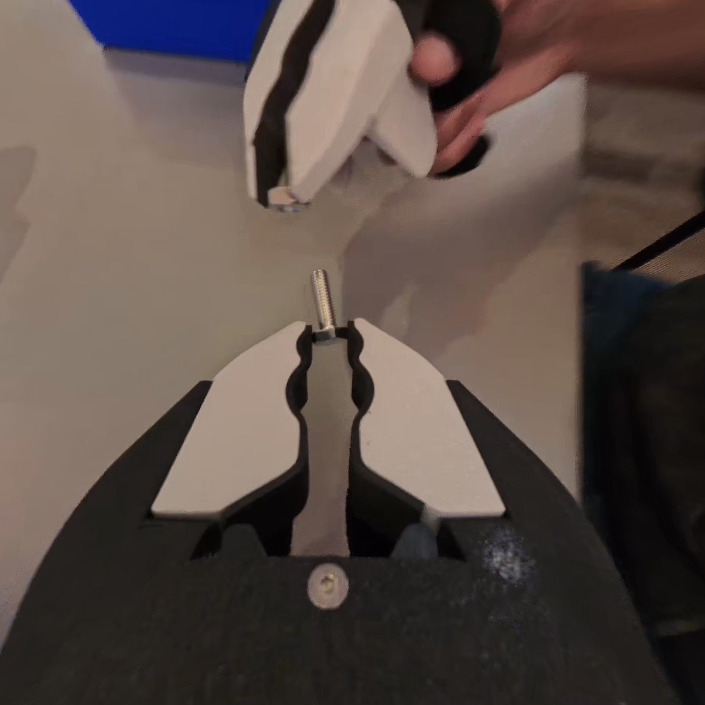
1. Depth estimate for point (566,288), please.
25.6 centimeters
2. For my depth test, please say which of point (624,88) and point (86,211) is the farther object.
point (624,88)
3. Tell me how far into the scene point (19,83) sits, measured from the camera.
29.0 centimeters
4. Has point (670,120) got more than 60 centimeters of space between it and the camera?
yes
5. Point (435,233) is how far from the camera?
26.4 centimeters
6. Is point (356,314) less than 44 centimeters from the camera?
yes
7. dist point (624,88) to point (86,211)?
178.5 centimeters
